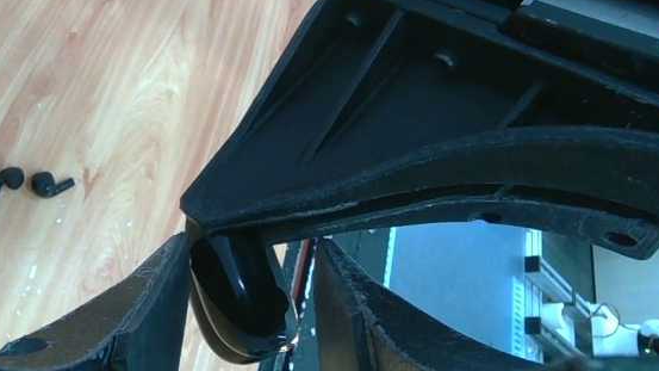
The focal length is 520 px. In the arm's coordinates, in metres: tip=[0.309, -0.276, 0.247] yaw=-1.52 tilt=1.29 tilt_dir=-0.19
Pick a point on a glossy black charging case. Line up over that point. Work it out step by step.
Glossy black charging case: at (242, 301)
Where the gripper would land: (11, 298)
Offset right in the picture ≈ -0.001 m
Offset up in the picture ≈ -0.015 m
Picture right, in the arm's axes = (cos(yaw), sin(yaw)) = (cos(-1.52), sin(-1.52)) = (0.051, -0.999)
Picture up, in the arm's axes = (-sin(yaw), cos(yaw)) = (0.999, 0.051)
Move = offset right × picture right + offset up × picture up = -0.001 × (0.051, -0.999) + (-0.015) × (0.999, 0.051) = (-0.015, 0.000) m
Target = tip + move = (0.309, -0.276) + (-0.015, 0.000) = (0.294, -0.276) m
Distance to move = √((-0.015)² + 0.000²) = 0.015 m
Lined up before moving (within 0.02 m)? 0.015 < 0.02, so yes
